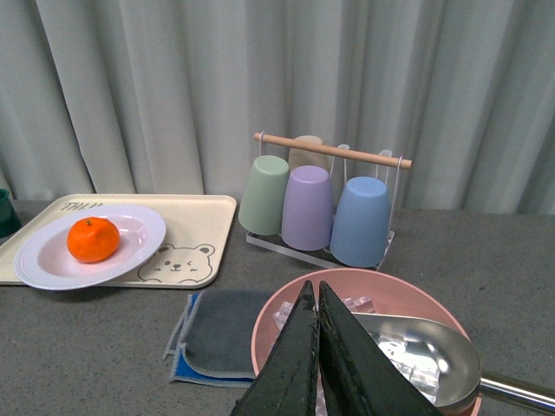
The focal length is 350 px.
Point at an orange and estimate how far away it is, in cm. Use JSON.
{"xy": [93, 238], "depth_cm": 53.3}
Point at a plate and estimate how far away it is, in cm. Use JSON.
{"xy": [35, 263], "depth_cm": 51.5}
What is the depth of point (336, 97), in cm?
61.3
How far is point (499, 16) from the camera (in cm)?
53.1
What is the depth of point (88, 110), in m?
0.616
